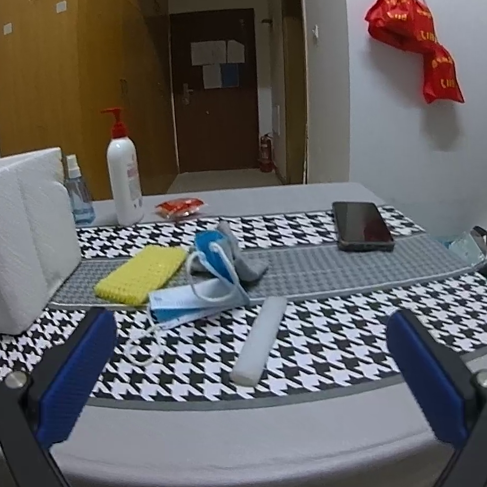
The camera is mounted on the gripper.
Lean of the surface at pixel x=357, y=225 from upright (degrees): 89
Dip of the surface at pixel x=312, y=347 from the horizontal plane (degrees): 0
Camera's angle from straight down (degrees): 64
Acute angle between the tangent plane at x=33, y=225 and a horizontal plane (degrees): 89
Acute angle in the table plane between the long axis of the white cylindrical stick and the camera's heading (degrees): 20
